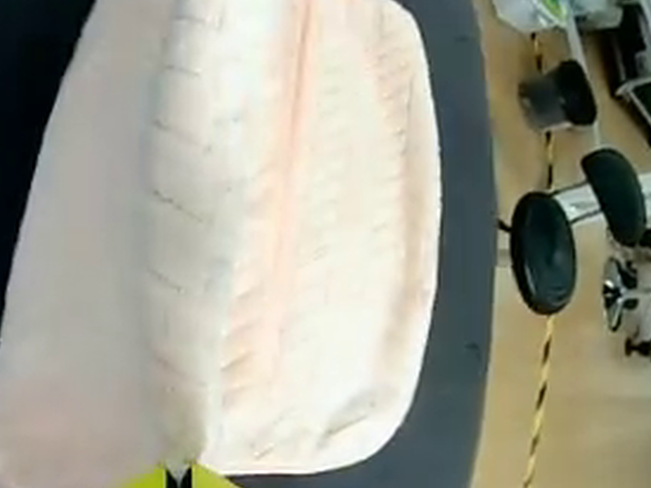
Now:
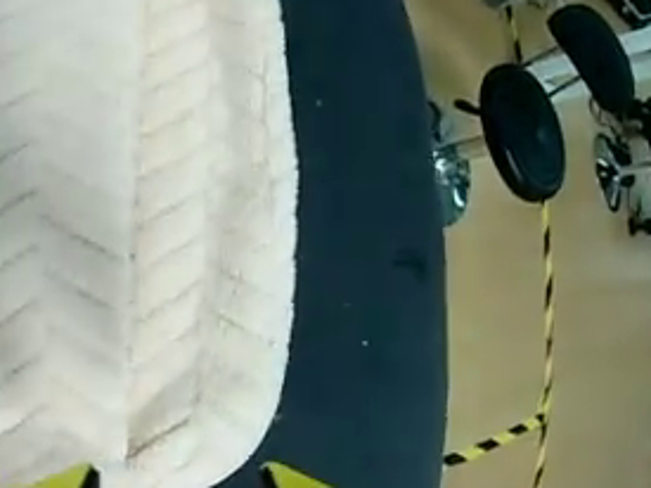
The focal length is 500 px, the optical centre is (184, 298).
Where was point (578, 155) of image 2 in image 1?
[589, 275]
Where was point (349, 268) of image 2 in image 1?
[443, 349]
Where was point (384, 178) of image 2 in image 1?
[468, 299]
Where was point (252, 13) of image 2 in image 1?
[422, 190]
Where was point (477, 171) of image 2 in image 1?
[496, 280]
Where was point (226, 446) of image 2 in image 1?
[378, 437]
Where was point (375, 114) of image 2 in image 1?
[469, 259]
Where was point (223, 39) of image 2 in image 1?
[407, 205]
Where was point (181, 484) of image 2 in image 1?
[352, 456]
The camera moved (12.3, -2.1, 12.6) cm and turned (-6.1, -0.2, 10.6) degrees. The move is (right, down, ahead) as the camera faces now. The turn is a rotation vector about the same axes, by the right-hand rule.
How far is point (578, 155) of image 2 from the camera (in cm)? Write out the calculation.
In image 1: (589, 275)
Lens distortion: too large to triangulate
Depth by eye: about 140.5 cm
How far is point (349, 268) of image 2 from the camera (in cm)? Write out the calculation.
In image 1: (443, 349)
Lens distortion: too large to triangulate
Depth by eye: about 21.0 cm
